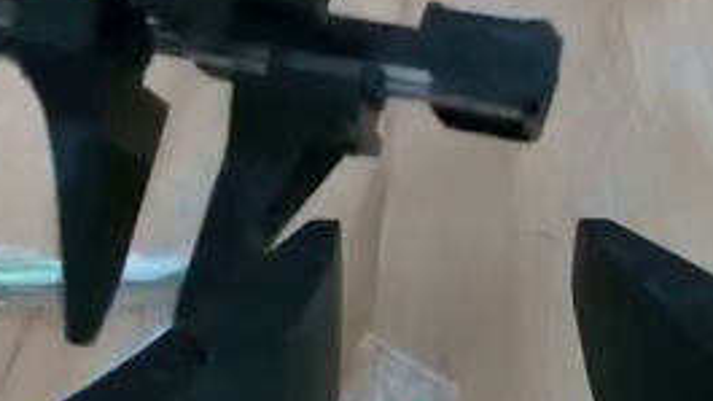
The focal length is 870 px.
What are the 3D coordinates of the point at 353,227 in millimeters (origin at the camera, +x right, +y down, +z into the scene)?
(-1, 9, 307)

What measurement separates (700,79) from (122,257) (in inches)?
8.73

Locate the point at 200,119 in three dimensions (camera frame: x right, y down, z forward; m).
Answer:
(-0.066, -0.035, 0.370)

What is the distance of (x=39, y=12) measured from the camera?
0.215 m

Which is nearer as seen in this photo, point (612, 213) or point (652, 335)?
point (652, 335)

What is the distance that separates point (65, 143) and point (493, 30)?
0.111 metres

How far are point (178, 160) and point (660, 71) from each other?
0.635ft

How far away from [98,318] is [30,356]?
8.2cm

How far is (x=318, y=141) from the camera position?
214mm

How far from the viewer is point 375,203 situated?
314 mm

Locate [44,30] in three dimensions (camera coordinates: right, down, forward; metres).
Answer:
(-0.077, -0.042, 0.213)

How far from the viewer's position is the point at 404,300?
0.281 meters

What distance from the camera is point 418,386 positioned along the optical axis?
0.258 m

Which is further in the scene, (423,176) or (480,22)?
(423,176)

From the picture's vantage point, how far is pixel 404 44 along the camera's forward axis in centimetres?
20.0

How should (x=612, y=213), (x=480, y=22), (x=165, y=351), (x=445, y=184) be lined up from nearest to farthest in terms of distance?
(x=165, y=351) < (x=480, y=22) < (x=612, y=213) < (x=445, y=184)

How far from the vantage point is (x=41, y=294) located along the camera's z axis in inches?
12.36

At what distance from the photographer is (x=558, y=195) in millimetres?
300

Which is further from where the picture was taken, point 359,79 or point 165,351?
point 359,79

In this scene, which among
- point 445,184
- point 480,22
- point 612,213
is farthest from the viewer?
point 445,184

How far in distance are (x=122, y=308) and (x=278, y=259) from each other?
0.222 meters

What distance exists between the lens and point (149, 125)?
249mm

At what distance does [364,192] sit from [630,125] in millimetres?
101
